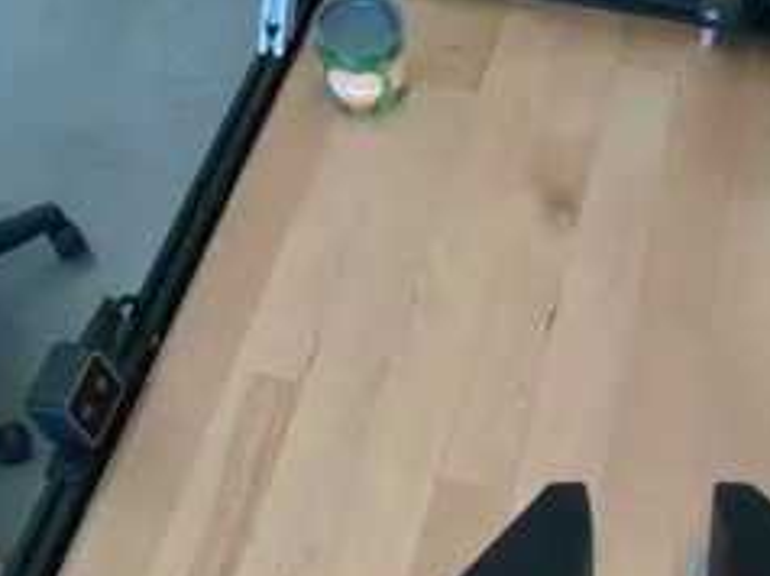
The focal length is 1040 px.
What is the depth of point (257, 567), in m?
0.583
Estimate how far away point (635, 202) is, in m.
0.720
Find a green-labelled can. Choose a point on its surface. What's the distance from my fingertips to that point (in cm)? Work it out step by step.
Where the fingertips would meet: at (623, 535), depth ≈ 10.9 cm
Green-labelled can: at (360, 17), depth ≈ 72.3 cm
Forward = object depth − fingertip depth = 72.3 − 10.9 = 61.4 cm
Right of the fingertips ≈ -12.3 cm
Down from the fingertips ≈ -25.5 cm
Distance = √(forward² + right² + down²) = √(61.4² + (-12.3)² + (-25.5)²) = 67.6 cm
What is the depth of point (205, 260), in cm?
69.2
